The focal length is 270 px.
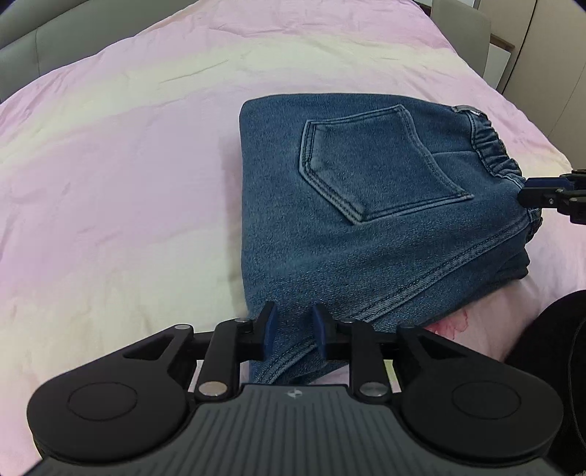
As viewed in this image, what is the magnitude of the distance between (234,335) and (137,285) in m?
0.176

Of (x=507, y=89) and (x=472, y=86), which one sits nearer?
(x=472, y=86)

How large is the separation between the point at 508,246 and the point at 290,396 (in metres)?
0.233

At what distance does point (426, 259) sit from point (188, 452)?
0.608 ft

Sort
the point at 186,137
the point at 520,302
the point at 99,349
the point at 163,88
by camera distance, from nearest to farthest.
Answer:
1. the point at 99,349
2. the point at 520,302
3. the point at 186,137
4. the point at 163,88

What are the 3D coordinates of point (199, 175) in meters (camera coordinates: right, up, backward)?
(-0.112, 0.073, -0.287)

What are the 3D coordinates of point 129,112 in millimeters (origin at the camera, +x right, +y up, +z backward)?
(-293, 221, -367)

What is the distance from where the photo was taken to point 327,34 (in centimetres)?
57.3

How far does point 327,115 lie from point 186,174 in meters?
0.169

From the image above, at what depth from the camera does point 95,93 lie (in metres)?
0.418

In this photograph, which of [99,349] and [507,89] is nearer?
[99,349]

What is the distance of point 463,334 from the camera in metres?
0.208

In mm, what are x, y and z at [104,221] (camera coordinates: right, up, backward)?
(-219, 22, -251)

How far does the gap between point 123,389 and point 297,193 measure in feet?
0.599

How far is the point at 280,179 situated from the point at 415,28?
0.880 meters

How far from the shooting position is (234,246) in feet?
0.787

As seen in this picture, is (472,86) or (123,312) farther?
(472,86)

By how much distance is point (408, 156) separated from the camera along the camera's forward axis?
0.240m

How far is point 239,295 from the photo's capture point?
0.215 m

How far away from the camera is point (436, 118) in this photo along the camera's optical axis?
25.8cm

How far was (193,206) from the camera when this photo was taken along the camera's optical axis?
0.263 metres

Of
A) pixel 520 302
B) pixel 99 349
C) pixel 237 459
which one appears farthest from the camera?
pixel 520 302

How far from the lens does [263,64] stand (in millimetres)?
461
